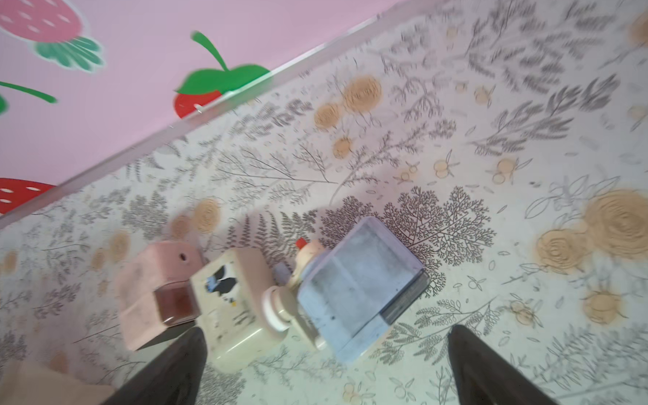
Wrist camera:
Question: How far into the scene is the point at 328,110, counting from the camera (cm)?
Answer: 26.4 centimeters

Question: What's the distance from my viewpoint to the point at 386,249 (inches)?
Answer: 6.4 inches

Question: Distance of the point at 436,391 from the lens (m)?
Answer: 0.187 meters

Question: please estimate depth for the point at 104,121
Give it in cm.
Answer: 33.7 centimeters

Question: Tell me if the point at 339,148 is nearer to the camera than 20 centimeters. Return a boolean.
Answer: false

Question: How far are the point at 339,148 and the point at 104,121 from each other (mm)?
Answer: 332 millimeters

